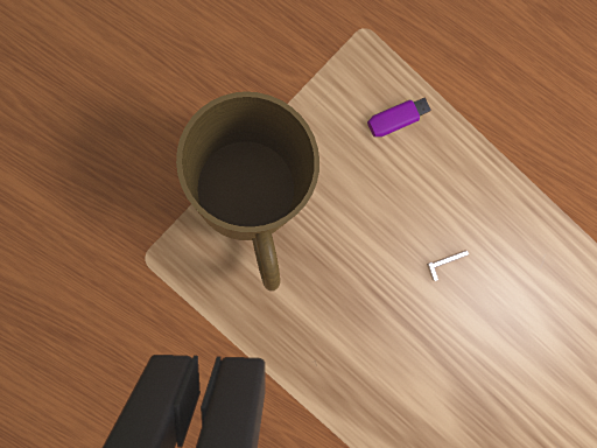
**Question:** Please report the distance between the fingertips and the hex key. Measure in millimeters. A rough figure will do.
**Answer:** 289

**Question:** Compute the x-y correction (end-effector frame, no approach) needed to point the gripper at the plug. Measure in millimeters. A rough figure will do.
**Answer:** right by 94 / up by 29

**Question:** For alignment with pixel x=121, y=193, would you move the gripper left or right?
**Answer:** left

**Question:** If we only count the gripper's forward direction, how far is the mug from the fingertips, in millimeters? A rough figure will do.
**Answer:** 252

**Question:** Find the offset of pixel x=162, y=145 from the fingertip point, expressed in the gripper frame. Measure in millimeters. A rough figure will do.
**Answer:** left by 88 / up by 11 / forward by 254

